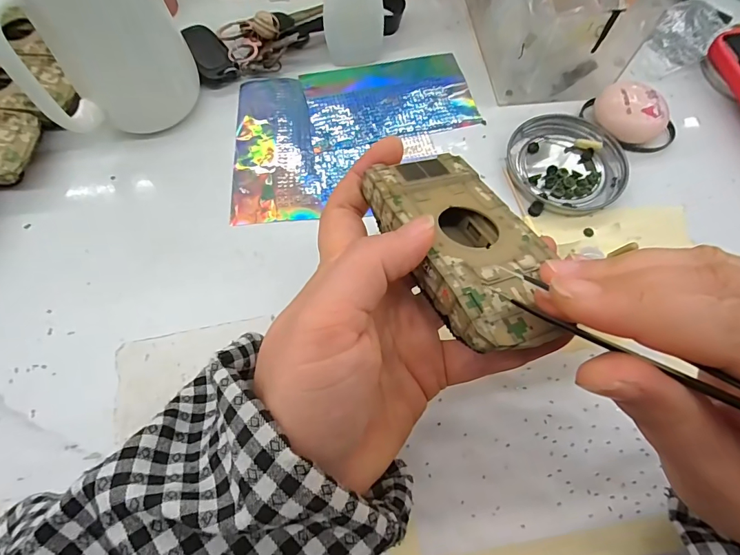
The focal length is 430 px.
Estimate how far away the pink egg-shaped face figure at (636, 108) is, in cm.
30.0
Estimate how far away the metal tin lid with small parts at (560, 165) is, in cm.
29.3
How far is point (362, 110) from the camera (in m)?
0.305
